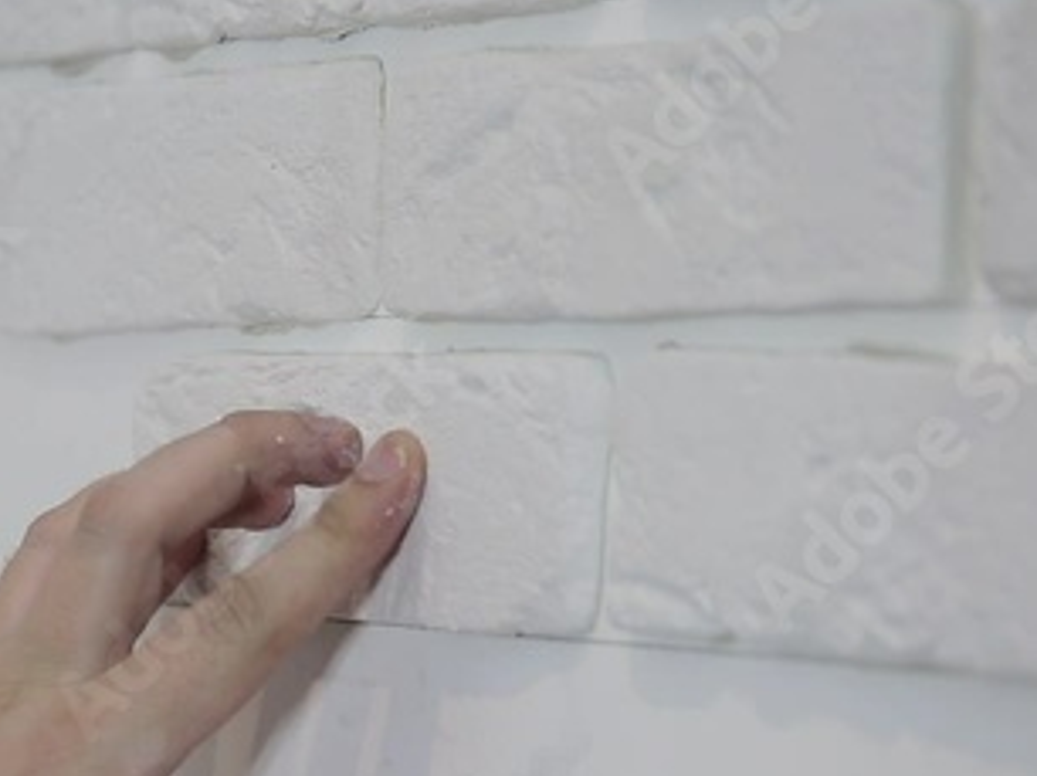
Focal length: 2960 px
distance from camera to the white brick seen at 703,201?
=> 974 mm
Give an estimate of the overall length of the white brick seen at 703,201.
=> 185 mm
